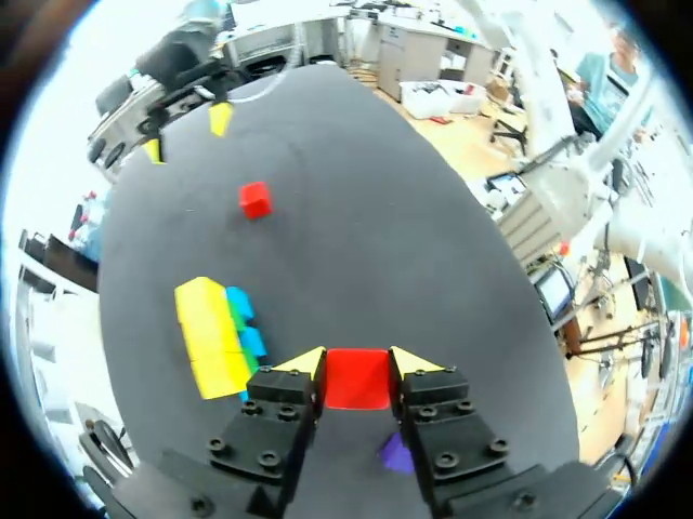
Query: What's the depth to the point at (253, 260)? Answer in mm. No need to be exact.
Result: 248 mm
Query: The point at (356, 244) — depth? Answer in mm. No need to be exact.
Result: 257 mm
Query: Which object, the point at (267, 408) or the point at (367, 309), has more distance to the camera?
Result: the point at (367, 309)
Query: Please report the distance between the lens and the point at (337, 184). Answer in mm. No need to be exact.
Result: 287 mm
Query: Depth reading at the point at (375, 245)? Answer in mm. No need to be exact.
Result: 257 mm
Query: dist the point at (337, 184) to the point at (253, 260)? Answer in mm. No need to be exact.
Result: 144 mm
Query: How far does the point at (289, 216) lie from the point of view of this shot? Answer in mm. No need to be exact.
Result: 269 mm
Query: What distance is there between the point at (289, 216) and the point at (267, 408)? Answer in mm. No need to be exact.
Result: 237 mm
